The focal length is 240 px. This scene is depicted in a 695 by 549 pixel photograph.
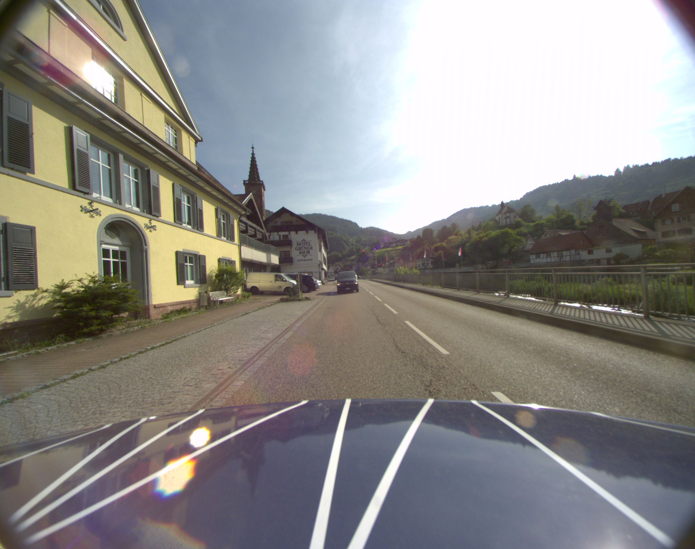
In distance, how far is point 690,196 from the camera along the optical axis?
5081 centimetres

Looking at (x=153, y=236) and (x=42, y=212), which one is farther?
(x=153, y=236)

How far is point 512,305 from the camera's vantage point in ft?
31.0

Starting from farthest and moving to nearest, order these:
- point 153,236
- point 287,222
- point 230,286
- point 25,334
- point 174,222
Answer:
1. point 287,222
2. point 230,286
3. point 174,222
4. point 153,236
5. point 25,334

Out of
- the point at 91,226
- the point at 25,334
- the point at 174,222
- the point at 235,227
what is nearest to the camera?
the point at 25,334

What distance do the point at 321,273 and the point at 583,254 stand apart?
5869 cm

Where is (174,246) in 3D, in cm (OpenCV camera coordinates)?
(-797, -140, 1117)

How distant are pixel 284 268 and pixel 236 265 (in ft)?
79.0

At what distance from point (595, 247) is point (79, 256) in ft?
274

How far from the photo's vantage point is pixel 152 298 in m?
9.77

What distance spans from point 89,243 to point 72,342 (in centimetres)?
298

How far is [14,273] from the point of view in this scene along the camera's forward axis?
5.70m

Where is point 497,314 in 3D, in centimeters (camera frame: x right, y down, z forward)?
(525, 132, 864)

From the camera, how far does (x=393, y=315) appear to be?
9983 mm

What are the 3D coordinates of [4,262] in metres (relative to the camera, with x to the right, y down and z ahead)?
(-7.83, -0.35, 5.55)

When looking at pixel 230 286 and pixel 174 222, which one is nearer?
pixel 174 222

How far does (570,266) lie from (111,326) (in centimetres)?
7836

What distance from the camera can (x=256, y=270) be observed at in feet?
88.8

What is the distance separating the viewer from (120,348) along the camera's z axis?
597cm

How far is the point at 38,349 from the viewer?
6022mm

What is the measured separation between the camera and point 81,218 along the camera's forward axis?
7.24 m

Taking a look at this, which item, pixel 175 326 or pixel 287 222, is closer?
pixel 175 326

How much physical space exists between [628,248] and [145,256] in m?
76.0
